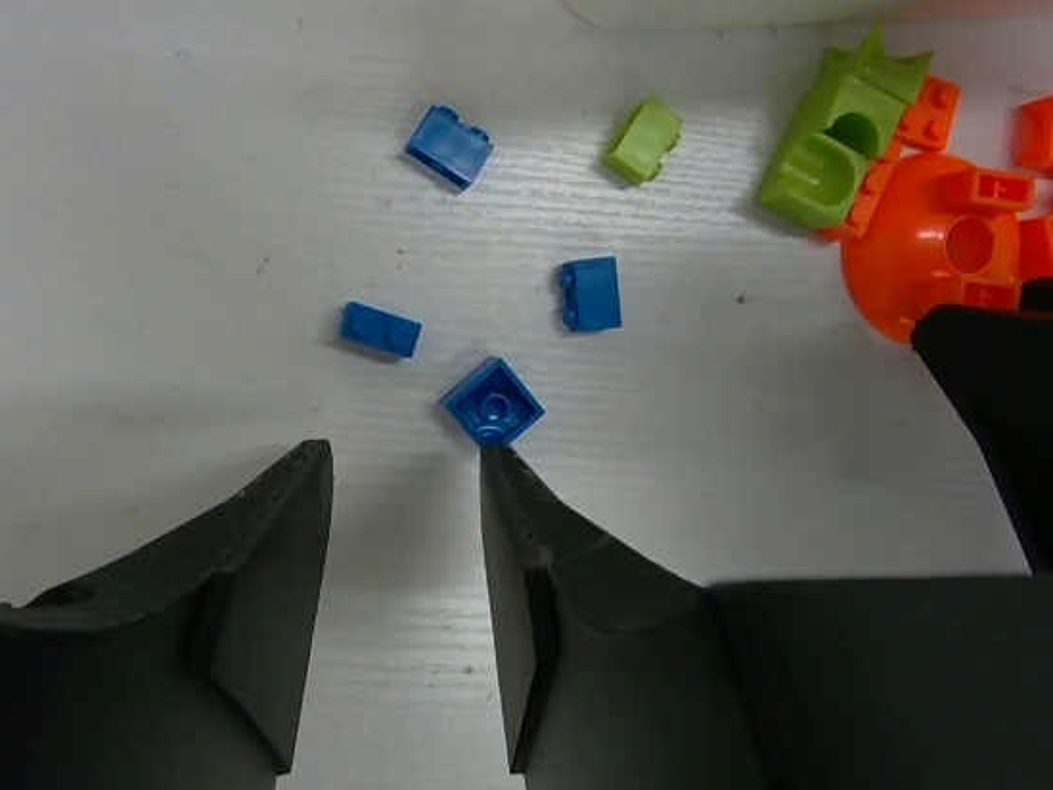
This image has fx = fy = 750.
A person stands across from the camera looking straight at it. To that person, is the blue lego at x=454, y=150 on the left or right side of the green block at x=651, y=134?

Right.

When the wrist drifts right in the image from above the green block at x=651, y=134, is it going toward or away from the blue lego at x=454, y=150?

Away from.

